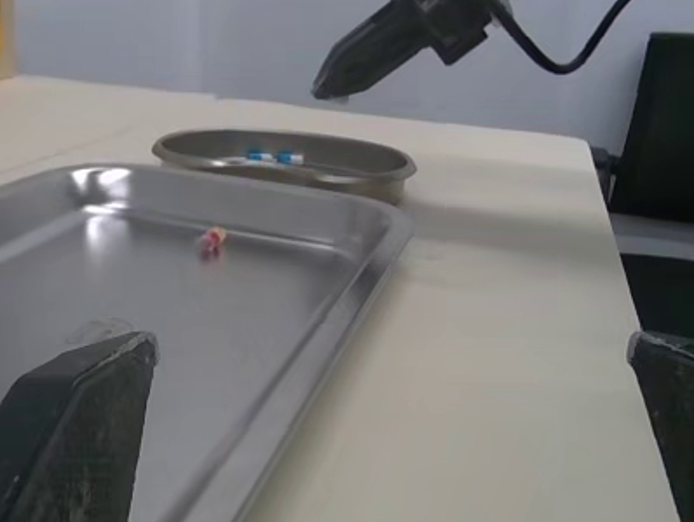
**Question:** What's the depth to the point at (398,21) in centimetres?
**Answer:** Approximately 37.5 cm

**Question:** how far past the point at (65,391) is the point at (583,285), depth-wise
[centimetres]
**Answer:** Approximately 27.2 cm

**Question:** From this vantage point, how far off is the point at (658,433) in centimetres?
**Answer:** Approximately 9.5 cm

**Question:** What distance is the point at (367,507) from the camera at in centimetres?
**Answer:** Approximately 17.9 cm

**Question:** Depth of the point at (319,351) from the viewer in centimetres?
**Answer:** Approximately 22.5 cm

